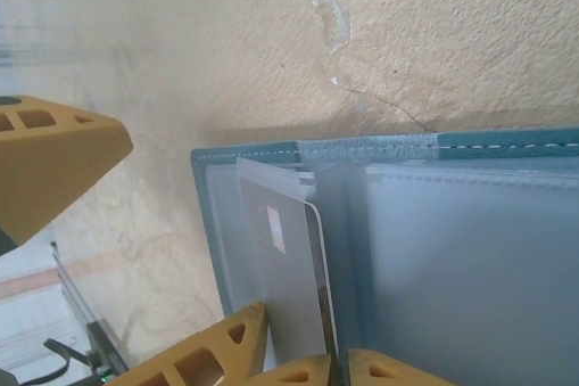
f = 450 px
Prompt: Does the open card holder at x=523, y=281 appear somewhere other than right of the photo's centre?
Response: No

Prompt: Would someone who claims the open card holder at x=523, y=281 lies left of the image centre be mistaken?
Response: Yes

